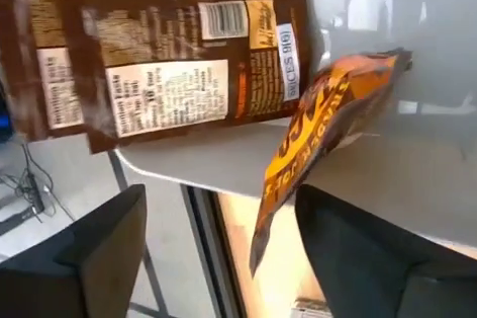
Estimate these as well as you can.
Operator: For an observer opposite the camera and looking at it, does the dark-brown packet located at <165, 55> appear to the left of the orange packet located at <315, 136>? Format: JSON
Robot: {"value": "no"}
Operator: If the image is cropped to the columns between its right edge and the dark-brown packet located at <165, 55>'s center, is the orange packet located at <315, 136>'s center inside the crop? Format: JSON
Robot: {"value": "yes"}
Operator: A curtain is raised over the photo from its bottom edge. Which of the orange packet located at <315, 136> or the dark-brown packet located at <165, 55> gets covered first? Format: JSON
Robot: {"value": "the orange packet"}
